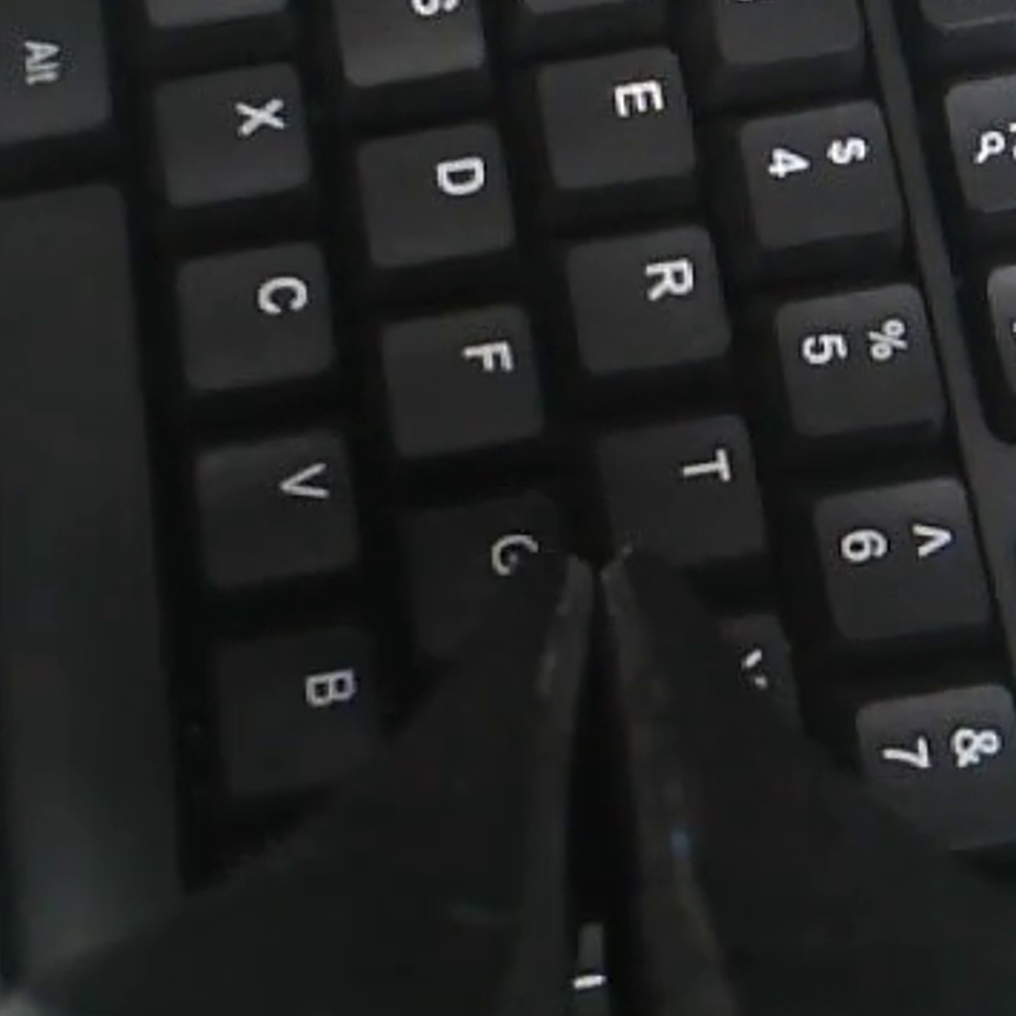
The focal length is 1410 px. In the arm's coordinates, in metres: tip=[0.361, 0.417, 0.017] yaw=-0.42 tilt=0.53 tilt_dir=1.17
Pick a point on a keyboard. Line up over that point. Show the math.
Keyboard: at (439, 193)
Going straight down, the gripper lands at: (593, 718)
Gap right in the picture ≈ -0.015 m
Gap up in the picture ≈ 0.049 m
Picture right, in the arm's axes = (cos(yaw), sin(yaw)) = (cos(-0.42), sin(-0.42)) = (0.913, -0.408)
Picture up, in the arm's axes = (-sin(yaw), cos(yaw)) = (0.408, 0.913)
Move = gap right * picture right + gap up * picture up = -0.015 * (0.913, -0.408) + 0.049 * (0.408, 0.913) = (0.006, 0.051) m
Goal = tip + move = (0.361, 0.417) + (0.006, 0.051) = (0.367, 0.468) m
Distance to move = sqrt(0.006^2 + 0.051^2) = 0.051 m
Lined up to begin with (within 0.02 m)? 0.051 >= 0.02, so no
